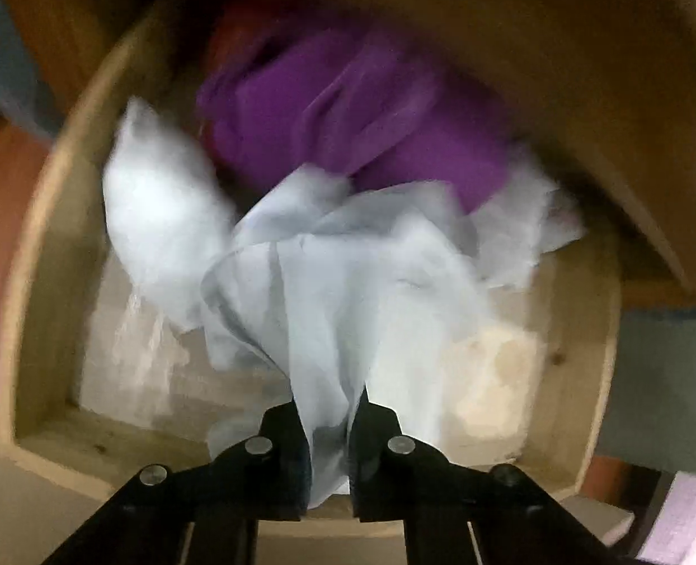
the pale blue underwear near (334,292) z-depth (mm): 109
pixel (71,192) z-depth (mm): 101
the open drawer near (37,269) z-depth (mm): 90
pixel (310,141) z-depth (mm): 122
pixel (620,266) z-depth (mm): 221
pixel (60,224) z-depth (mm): 100
